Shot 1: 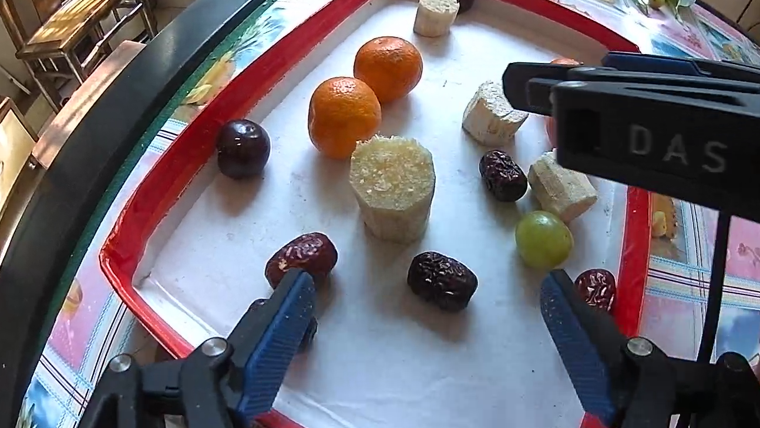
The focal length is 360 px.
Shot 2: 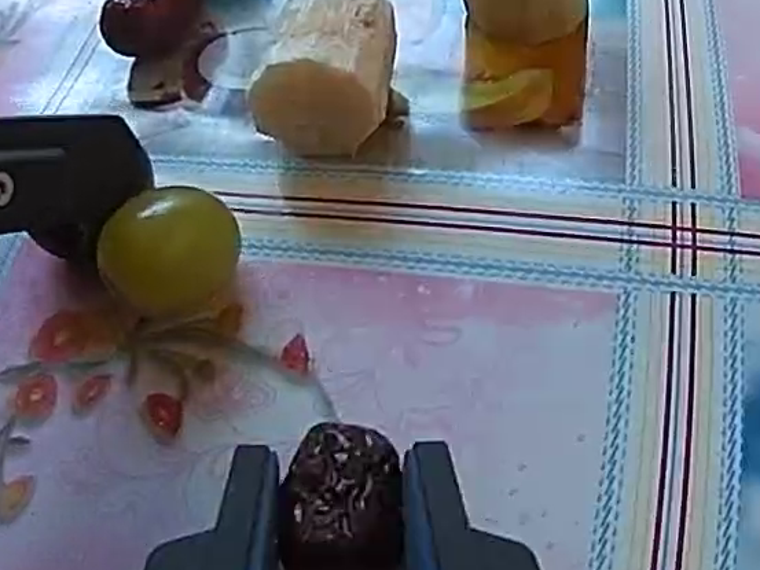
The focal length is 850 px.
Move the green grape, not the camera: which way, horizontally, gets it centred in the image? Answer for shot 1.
Left.
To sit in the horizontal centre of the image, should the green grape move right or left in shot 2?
Right.
